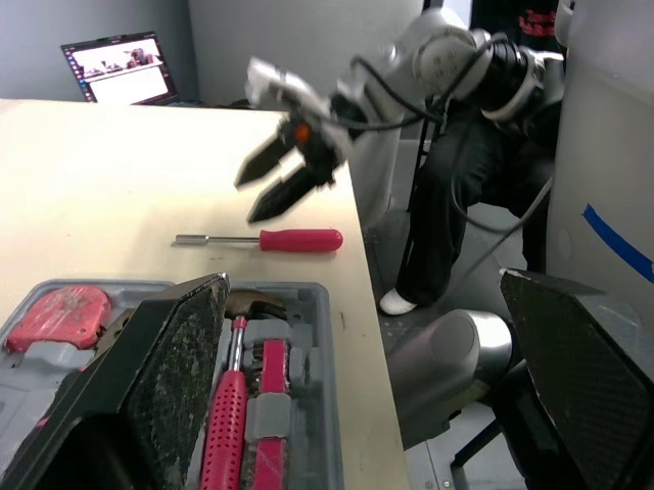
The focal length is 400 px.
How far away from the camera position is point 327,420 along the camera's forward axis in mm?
254

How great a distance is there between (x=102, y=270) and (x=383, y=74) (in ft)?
1.021

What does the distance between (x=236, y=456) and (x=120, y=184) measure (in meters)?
0.398

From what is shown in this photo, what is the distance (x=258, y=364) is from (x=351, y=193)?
28.7 centimetres

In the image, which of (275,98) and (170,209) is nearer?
(275,98)

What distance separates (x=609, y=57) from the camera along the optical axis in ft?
0.682

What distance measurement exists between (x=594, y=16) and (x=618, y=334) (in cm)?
23.4

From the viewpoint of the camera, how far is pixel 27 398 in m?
0.261

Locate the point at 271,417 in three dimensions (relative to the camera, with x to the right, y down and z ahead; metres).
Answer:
(-0.035, 0.105, 0.248)

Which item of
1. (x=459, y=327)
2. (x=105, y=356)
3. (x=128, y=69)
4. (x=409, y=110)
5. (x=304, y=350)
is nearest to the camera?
(x=105, y=356)

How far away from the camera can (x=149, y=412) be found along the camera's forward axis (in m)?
0.061

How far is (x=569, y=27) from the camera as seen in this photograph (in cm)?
25.1

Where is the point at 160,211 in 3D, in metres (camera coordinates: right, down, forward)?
(-0.191, -0.040, 0.459)

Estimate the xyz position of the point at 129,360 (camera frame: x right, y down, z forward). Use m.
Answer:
(-0.030, 0.017, 0.061)

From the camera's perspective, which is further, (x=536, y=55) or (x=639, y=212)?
(x=536, y=55)

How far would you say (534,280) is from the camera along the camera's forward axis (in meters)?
0.090

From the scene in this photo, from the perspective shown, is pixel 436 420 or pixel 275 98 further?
pixel 436 420

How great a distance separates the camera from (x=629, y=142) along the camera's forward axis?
0.192 metres

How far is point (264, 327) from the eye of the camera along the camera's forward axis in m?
0.309

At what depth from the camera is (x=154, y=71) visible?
3.871 ft

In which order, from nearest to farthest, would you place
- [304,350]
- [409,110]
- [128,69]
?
1. [304,350]
2. [409,110]
3. [128,69]

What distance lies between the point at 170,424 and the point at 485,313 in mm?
411
